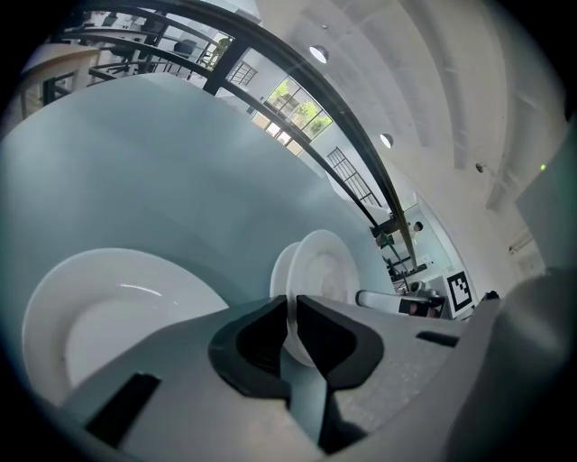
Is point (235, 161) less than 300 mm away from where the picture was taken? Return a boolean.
true

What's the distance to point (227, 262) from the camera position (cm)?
11.3 cm

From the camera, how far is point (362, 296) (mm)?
164 mm

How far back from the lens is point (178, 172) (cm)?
11.2 cm

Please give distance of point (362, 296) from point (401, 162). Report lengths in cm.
591.3 cm

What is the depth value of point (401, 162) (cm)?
382.7 cm

